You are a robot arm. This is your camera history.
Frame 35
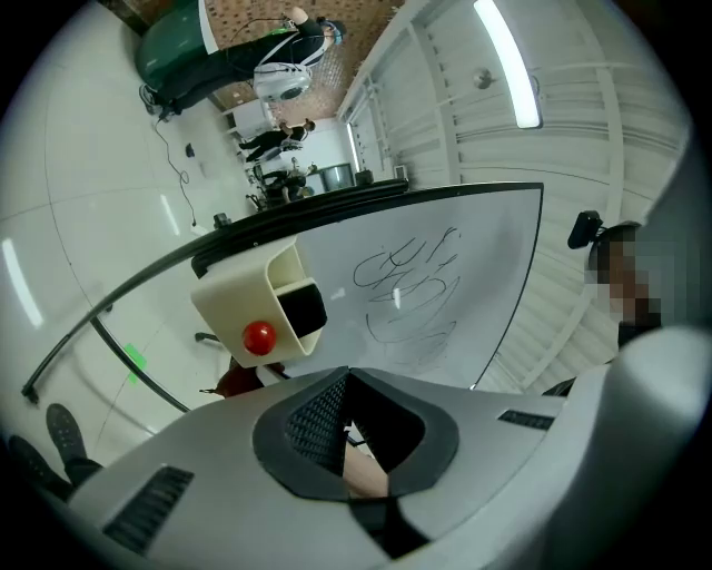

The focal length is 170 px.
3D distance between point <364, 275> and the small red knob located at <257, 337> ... 18.1 centimetres
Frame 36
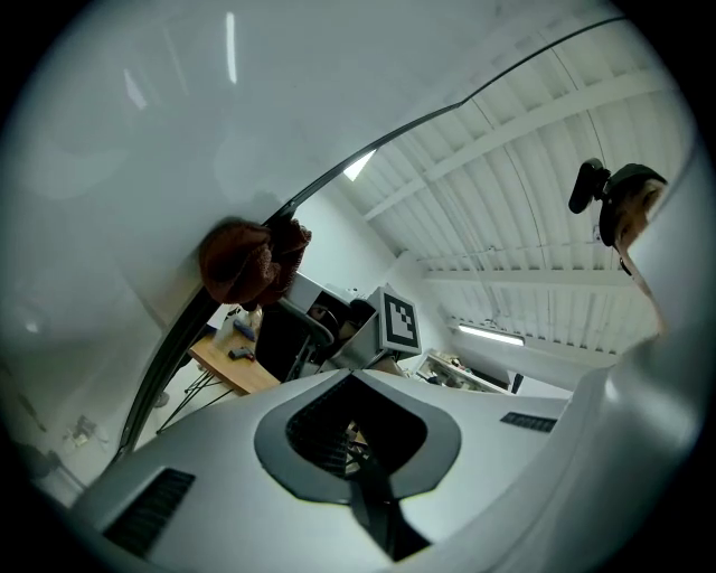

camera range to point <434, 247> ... 241.6 centimetres
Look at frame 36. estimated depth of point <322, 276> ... 249.0 centimetres
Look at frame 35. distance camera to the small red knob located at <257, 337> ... 13.7 centimetres
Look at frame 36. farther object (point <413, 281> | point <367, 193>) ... Point <413, 281>
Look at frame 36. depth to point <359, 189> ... 251.7 centimetres
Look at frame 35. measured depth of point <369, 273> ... 27.2 centimetres
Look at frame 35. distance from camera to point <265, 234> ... 20.8 centimetres
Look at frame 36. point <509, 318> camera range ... 219.2 centimetres
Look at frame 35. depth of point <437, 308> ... 36.1 centimetres
